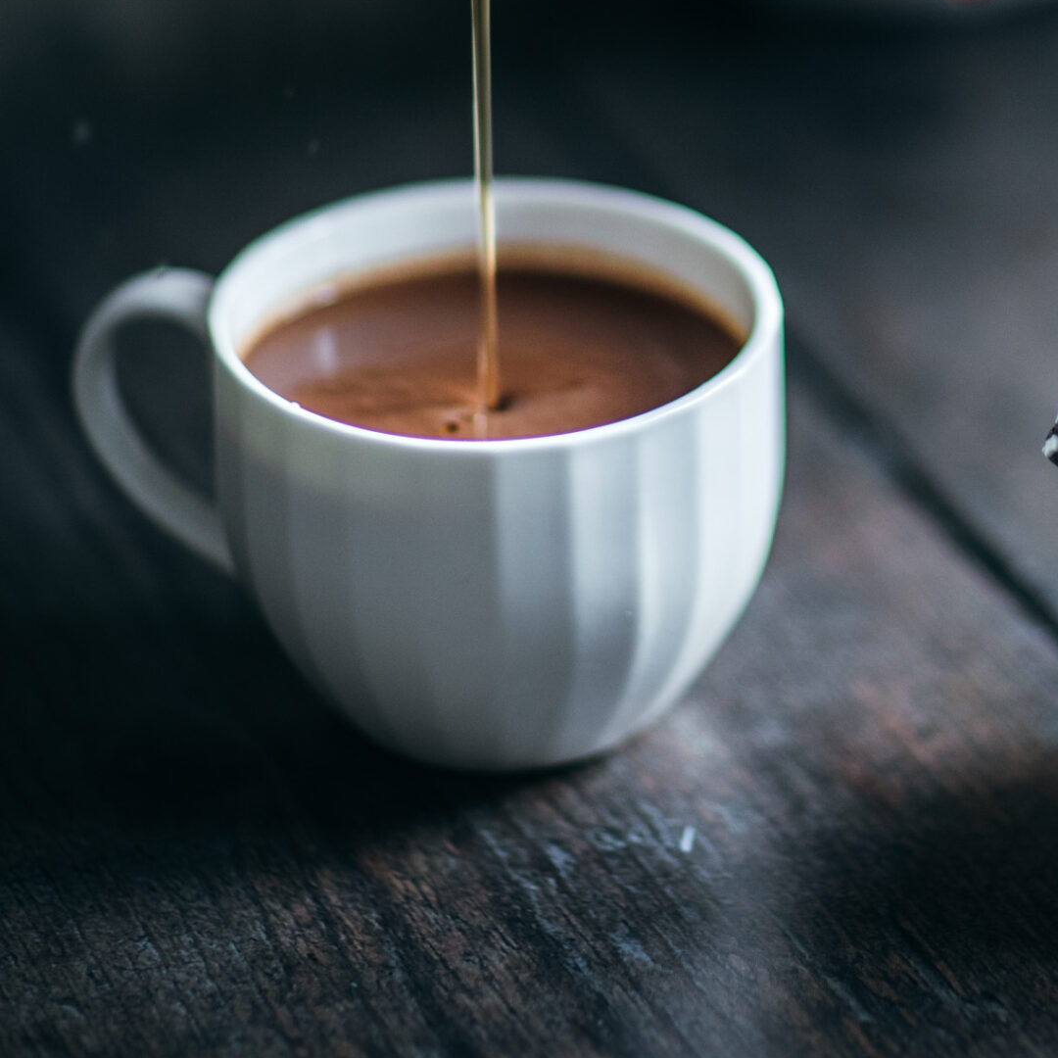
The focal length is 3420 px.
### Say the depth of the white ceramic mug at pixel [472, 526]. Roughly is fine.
21 inches

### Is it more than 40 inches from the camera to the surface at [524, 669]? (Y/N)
N

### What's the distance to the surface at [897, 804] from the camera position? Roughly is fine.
22 inches

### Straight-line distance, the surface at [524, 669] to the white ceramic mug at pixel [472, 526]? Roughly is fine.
1 inch

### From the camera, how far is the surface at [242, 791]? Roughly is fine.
22 inches

